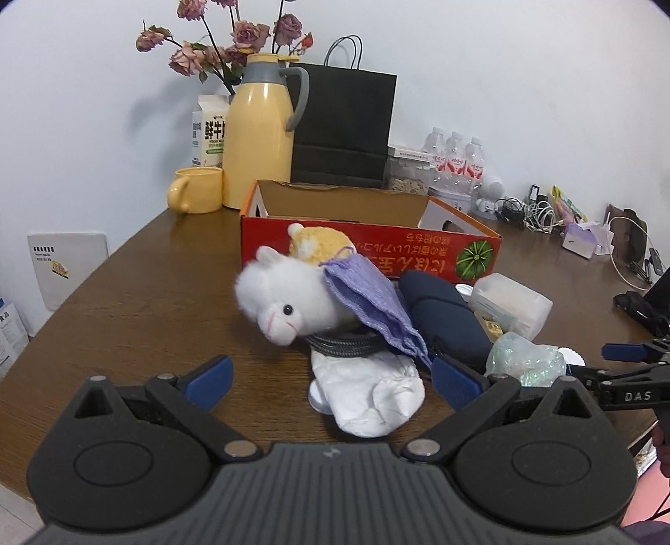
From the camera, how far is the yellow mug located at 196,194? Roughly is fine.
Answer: around 52 centimeters
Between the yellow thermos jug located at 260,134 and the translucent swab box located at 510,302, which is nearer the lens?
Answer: the translucent swab box
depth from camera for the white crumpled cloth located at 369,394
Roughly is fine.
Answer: around 19 centimeters
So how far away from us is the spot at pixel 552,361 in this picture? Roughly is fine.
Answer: around 18 centimeters
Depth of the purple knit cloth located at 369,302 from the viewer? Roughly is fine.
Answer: around 21 centimeters
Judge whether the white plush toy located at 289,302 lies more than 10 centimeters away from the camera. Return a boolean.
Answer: true
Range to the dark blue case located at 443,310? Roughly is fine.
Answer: around 26 centimeters
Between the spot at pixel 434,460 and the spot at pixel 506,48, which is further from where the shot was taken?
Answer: the spot at pixel 506,48
